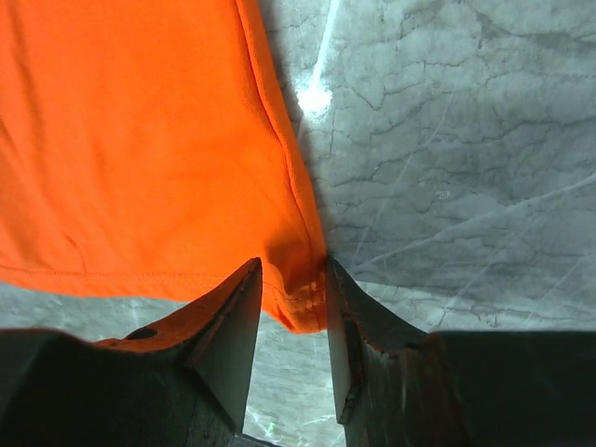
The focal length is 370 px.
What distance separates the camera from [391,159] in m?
0.11

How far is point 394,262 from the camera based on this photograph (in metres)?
0.14

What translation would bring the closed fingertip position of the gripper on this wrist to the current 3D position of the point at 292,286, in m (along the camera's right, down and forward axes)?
(0.000, 0.008, 0.003)

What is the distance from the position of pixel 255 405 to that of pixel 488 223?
0.22 metres

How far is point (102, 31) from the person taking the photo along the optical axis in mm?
118

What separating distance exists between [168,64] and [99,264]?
144mm

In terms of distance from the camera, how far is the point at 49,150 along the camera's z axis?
6.50 inches

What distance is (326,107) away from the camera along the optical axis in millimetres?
110

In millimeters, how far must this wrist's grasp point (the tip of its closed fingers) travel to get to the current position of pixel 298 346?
67

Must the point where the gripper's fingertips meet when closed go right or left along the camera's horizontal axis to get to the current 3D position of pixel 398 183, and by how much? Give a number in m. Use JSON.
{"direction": "right", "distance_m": 0.035}

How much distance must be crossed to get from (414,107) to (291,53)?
0.124 feet

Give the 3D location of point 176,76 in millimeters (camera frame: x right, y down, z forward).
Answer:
(-42, -47, 118)

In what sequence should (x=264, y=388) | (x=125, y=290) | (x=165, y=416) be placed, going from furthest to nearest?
(x=264, y=388) > (x=125, y=290) > (x=165, y=416)

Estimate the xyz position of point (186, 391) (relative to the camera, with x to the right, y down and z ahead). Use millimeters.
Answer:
(-20, 29, 61)

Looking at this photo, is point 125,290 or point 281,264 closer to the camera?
point 281,264

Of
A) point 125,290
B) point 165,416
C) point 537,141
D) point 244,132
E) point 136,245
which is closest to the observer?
point 165,416

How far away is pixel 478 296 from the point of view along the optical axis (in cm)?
13.3

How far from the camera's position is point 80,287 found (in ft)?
0.78

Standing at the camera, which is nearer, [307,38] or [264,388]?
[307,38]

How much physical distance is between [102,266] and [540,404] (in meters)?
0.23

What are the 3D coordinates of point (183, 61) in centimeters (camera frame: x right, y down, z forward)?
(-3.8, -5.0, 11.4)

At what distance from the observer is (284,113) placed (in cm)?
11.4

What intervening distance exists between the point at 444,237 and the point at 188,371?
0.304 feet

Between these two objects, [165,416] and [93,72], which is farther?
[93,72]

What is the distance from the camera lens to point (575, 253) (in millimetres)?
111

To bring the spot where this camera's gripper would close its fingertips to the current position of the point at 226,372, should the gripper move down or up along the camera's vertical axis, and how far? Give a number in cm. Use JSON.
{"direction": "down", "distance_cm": 1.9}
